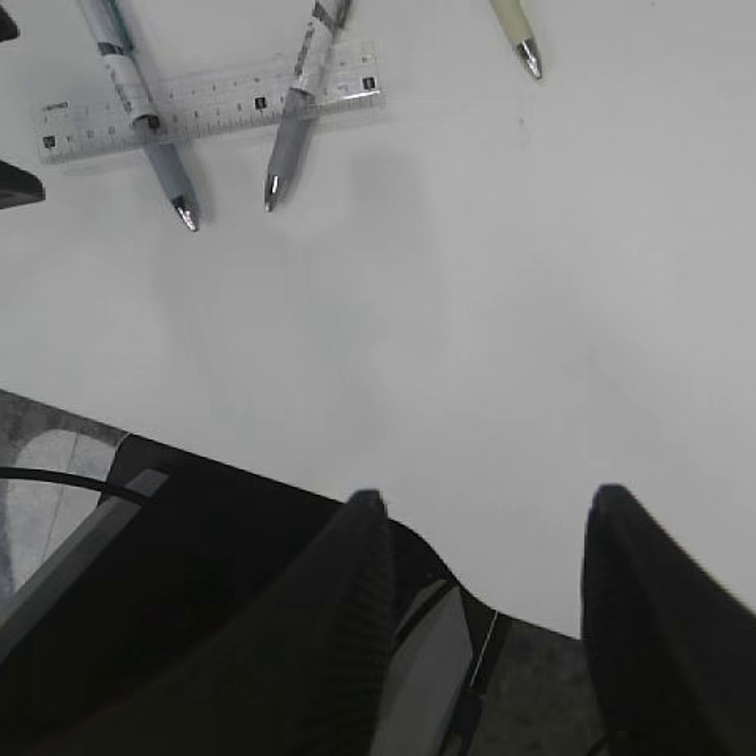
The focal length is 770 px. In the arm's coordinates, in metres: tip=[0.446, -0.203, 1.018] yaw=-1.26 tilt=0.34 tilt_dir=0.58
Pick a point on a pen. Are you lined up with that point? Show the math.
Pen: at (131, 79)
Spot straight below the gripper: (519, 351)
Offset right in the picture ≈ -0.176 m
Offset up in the picture ≈ 0.124 m
Picture right, in the arm's axes = (cos(yaw), sin(yaw)) = (cos(-1.26), sin(-1.26)) = (0.306, -0.952)
Picture up, in the arm's axes = (-sin(yaw), cos(yaw)) = (0.952, 0.306)
Move = offset right × picture right + offset up × picture up = -0.176 × (0.306, -0.952) + 0.124 × (0.952, 0.306) = (0.064, 0.205) m
New position = tip + move = (0.446, -0.203) + (0.064, 0.205) = (0.510, 0.002) m
Distance to move = √(0.064² + 0.205²) = 0.215 m
Lined up (within 0.02 m)? 0.215 ≥ 0.02, so no
